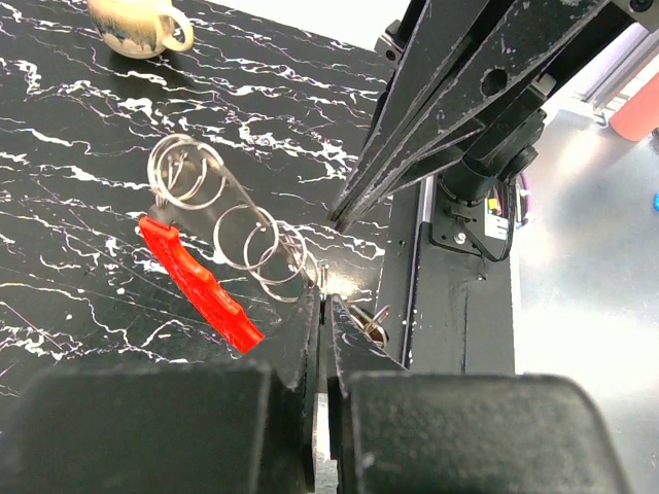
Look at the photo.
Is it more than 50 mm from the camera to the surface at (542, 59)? yes
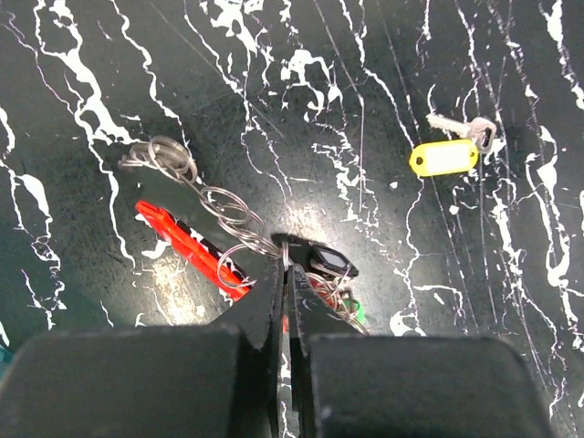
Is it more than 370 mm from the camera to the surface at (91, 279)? no
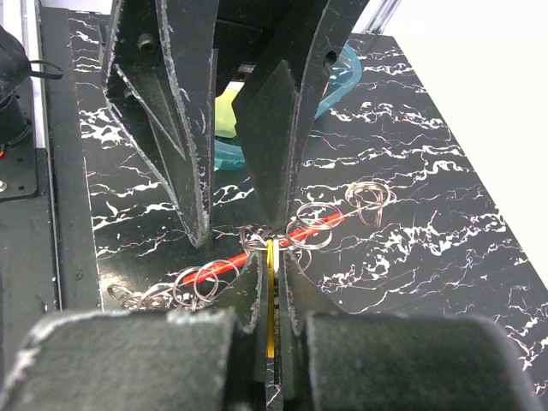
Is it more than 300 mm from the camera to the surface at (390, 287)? yes
